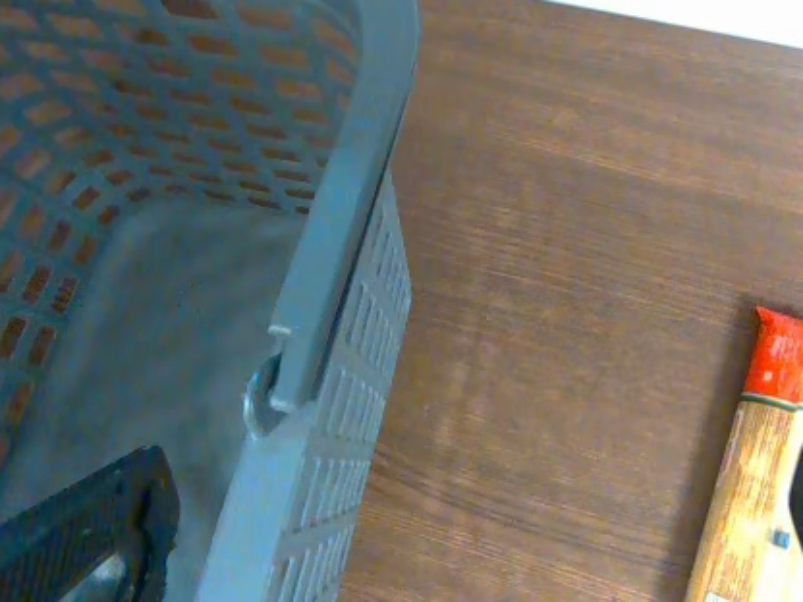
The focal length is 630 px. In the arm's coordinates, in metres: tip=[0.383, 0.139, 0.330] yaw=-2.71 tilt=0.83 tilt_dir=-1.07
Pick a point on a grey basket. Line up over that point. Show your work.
Grey basket: at (141, 62)
Going straight down, the gripper lands at: (524, 497)
Gap right in the image: about -0.189 m
Gap up in the image: about 0.202 m
Image right, in the arm's axes = (cos(yaw), sin(yaw)) = (cos(-2.71), sin(-2.71)) = (-0.908, -0.418)
Image up, in the arm's axes = (-sin(yaw), cos(yaw)) = (0.418, -0.908)
Move = gap right * image right + gap up * image up = -0.189 * (-0.908, -0.418) + 0.202 * (0.418, -0.908) = (0.256, -0.104) m
New position = tip + move = (0.383, 0.139) + (0.256, -0.104) = (0.639, 0.035) m
Length of the move = sqrt(0.256^2 + (-0.104)^2) = 0.276 m
Lined up already (within 0.02 m)? 0.276 >= 0.02, so no
